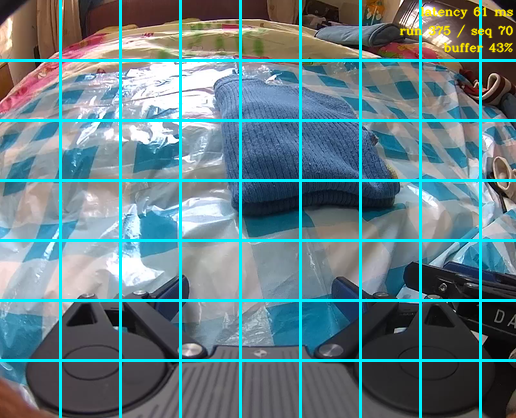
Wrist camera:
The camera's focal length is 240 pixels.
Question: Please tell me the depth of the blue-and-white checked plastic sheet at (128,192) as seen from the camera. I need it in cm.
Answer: Approximately 21.2cm.

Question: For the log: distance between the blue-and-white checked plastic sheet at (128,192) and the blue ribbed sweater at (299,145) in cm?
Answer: Approximately 17.1cm.

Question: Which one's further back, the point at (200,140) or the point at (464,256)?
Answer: The point at (200,140).

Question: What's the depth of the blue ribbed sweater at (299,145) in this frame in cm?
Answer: Approximately 20.6cm.

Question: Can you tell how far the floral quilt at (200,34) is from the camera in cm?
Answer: Approximately 50.8cm.

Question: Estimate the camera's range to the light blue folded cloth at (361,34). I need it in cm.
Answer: Approximately 61.0cm.

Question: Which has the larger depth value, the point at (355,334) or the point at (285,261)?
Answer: The point at (285,261).

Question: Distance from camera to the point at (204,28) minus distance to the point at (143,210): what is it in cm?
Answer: Approximately 52.8cm.

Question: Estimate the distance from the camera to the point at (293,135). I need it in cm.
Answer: Approximately 21.7cm.

